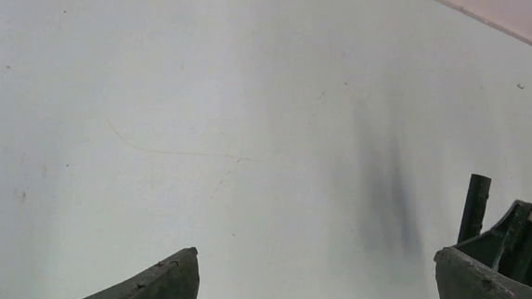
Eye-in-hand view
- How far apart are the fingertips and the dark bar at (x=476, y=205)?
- 37.3 centimeters
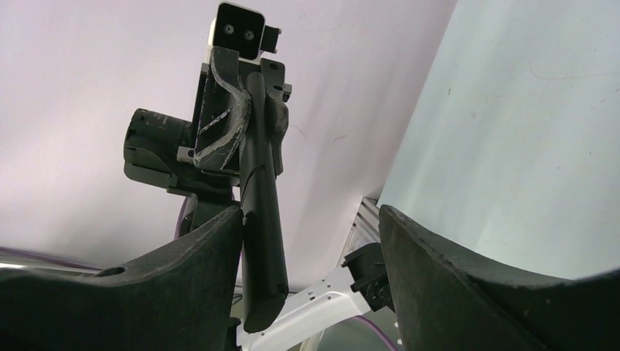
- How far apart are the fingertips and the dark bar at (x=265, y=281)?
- 4.2 centimeters
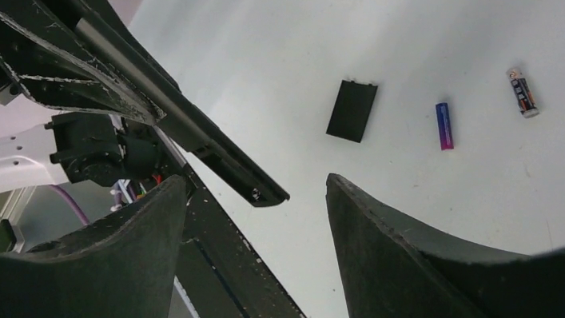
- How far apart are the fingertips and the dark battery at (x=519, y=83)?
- 26.3 centimeters
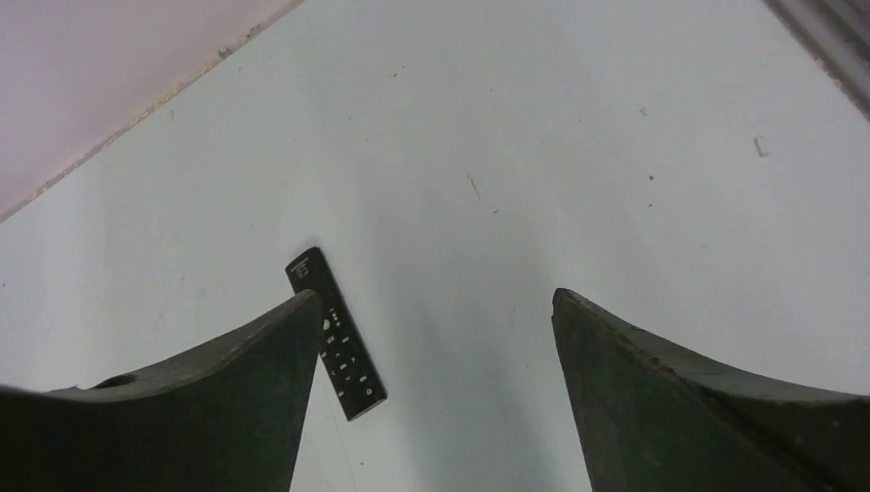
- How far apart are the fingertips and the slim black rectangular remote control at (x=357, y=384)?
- 24.2 centimeters
